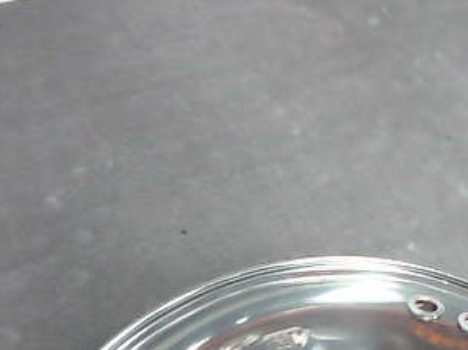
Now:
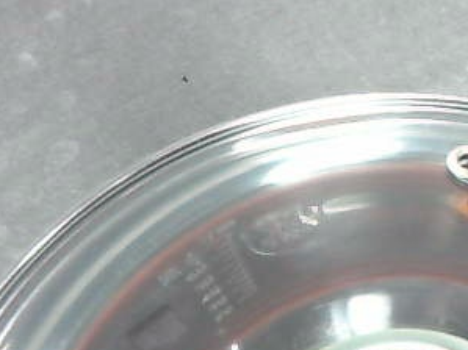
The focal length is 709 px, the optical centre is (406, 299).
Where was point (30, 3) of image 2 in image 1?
[60, 160]
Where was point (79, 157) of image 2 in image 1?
[89, 283]
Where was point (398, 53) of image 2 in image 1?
[355, 230]
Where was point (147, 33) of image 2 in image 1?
[157, 194]
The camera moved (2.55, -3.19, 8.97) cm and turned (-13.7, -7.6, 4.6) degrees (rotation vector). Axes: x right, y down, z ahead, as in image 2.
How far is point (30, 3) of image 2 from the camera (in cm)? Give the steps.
In image 1: (60, 160)
Lens distortion: small
With the camera's turn undone = (60, 160) rotated by (13.7, 7.6, -4.6) degrees = (133, 11)
Parallax in x = 133 - 30 = 103 px
Pixels from centre = 133 - 406 = -273 px
Depth = (focal length * move right - pixels from centre * move ahead) / parallax = (709 * 2.55 - (-273) * 8.97) / 103 = (1807.95 - (-2448.81)) / 103 = 4256.76 / 103 = 41.3 cm
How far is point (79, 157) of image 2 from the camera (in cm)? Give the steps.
In image 1: (89, 283)
Lens distortion: small
With the camera's turn undone = (89, 283) rotated by (13.7, 7.6, -4.6) degrees = (182, 136)
Parallax in x = 182 - 79 = 103 px
Pixels from centre = 182 - 406 = -224 px
Depth = (focal length * move right - pixels from centre * move ahead) / parallax = (709 * 2.55 - (-224) * 8.97) / 103 = (1807.95 - (-2009.28)) / 103 = 3817.23 / 103 = 37.1 cm
